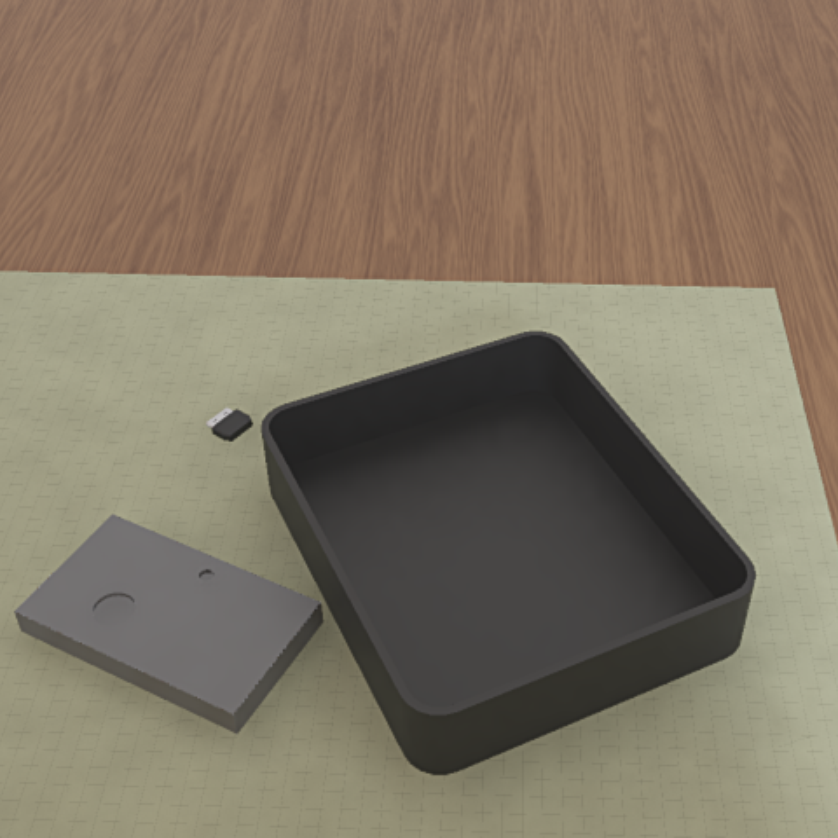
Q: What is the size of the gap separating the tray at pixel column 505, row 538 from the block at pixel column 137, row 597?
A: about 8mm
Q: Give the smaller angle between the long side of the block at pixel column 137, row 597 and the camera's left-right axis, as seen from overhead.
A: about 29°
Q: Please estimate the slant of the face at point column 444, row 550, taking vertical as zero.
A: about 90°
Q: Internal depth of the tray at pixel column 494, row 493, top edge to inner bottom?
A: about 66mm
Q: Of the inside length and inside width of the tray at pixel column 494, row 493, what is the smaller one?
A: about 272mm
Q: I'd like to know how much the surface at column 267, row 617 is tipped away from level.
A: about 0°
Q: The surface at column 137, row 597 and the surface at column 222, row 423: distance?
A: about 218mm
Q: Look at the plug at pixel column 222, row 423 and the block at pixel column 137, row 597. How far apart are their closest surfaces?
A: about 132mm
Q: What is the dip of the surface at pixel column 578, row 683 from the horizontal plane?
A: about 90°
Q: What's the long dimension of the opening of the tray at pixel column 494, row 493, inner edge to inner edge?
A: about 331mm
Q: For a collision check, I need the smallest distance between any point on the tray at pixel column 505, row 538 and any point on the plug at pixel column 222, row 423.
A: about 60mm
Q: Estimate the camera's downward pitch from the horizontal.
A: about 42°
